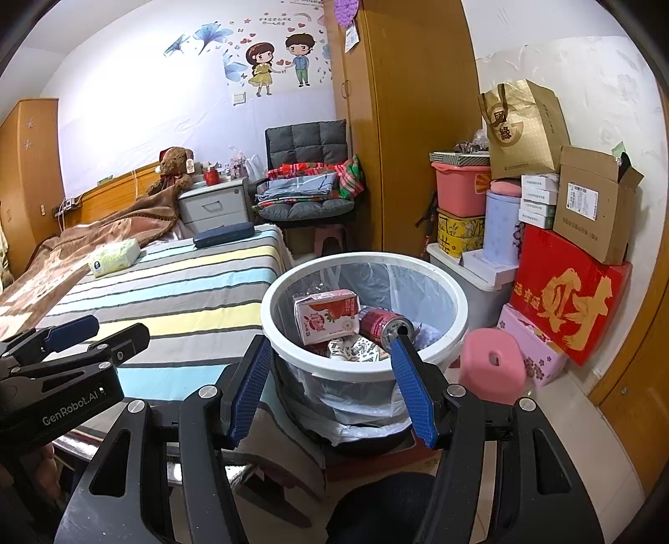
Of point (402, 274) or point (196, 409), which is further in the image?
point (402, 274)

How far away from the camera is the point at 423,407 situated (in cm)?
7.4

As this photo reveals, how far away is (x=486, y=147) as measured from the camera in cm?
79.0

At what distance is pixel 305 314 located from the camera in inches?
10.92

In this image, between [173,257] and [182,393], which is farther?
[173,257]

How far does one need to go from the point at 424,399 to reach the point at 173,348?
0.866 ft

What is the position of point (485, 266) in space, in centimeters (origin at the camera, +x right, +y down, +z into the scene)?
(54.5, -3.7, 77.5)

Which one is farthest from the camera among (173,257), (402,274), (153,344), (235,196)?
(235,196)

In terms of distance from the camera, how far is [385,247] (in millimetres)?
1109

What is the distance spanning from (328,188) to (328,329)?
84.4 cm

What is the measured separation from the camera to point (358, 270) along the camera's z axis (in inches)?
15.63

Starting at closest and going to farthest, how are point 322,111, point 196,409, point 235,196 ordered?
point 196,409 < point 235,196 < point 322,111

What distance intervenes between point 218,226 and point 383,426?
1.298m

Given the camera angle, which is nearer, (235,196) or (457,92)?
(457,92)

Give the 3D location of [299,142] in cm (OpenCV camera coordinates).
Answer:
(-14.6, -68.9, 118.5)

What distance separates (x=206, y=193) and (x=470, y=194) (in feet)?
4.019

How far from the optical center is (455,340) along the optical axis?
0.680 feet

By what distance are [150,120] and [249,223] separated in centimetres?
166.0

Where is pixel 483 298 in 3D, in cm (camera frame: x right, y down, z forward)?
(56.7, 8.0, 81.2)

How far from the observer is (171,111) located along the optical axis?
128.4 cm

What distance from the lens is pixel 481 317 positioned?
33.65 inches

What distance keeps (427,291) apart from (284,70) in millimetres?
1756

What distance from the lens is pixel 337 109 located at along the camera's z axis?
137.4 cm
